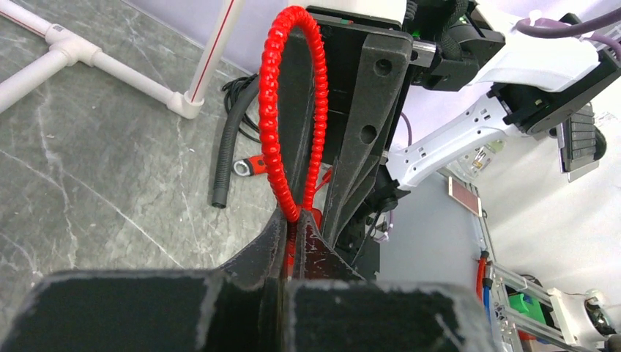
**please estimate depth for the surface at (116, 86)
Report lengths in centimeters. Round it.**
Approximately 52 cm.

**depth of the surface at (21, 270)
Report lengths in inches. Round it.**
Somewhere near 13 in.

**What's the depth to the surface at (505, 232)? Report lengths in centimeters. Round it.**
168 cm from the camera.

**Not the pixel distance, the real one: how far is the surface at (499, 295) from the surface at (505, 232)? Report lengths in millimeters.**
Estimated: 1033 mm.

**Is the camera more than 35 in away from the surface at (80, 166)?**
Nope

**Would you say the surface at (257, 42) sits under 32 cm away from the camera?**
Nope

